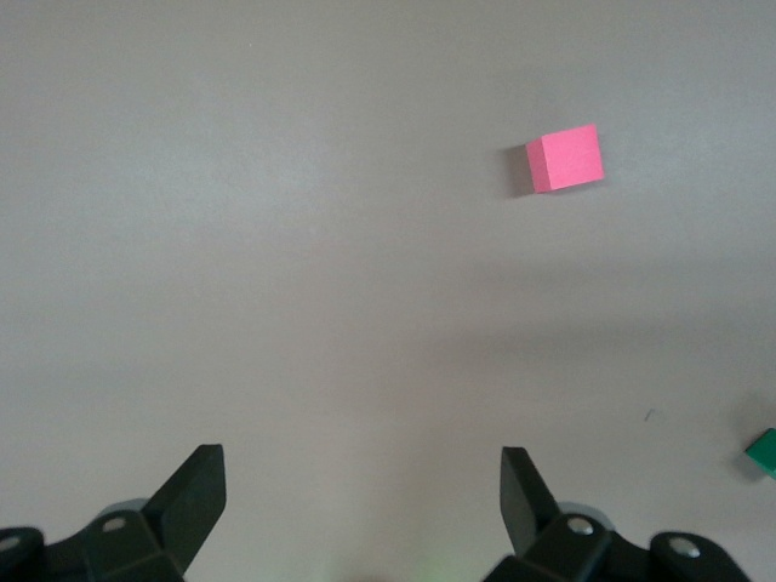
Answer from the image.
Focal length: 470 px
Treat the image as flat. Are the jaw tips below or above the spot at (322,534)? The jaw tips appear above the spot at (322,534) in the image.
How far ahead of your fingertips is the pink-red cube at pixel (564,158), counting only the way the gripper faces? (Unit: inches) About 14.2 in along the axis.
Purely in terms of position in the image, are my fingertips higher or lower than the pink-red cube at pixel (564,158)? In the image, the fingertips appear lower than the pink-red cube at pixel (564,158).
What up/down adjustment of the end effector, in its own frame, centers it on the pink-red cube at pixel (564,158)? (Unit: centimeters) You'd move 18.1 cm up.
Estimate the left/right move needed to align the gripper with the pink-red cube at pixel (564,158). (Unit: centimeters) Close to 19.7 cm right.
